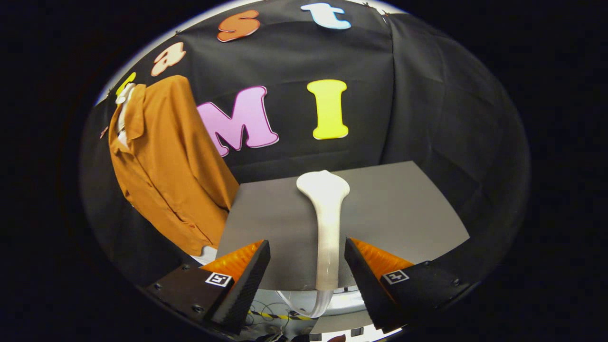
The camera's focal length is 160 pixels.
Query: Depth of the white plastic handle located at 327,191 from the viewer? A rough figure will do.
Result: 29 cm
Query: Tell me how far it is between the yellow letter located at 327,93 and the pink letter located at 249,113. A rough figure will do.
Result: 34 cm
